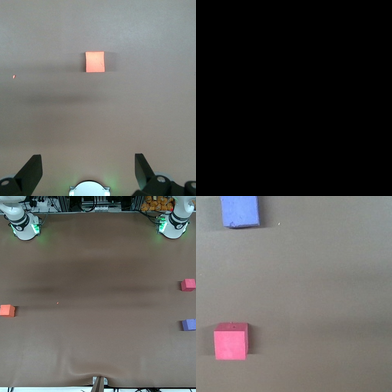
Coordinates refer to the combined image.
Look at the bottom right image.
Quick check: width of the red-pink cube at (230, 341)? Approx. 66 millimetres
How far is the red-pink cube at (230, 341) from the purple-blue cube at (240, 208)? Approx. 244 millimetres
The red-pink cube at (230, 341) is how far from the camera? Approx. 579 millimetres
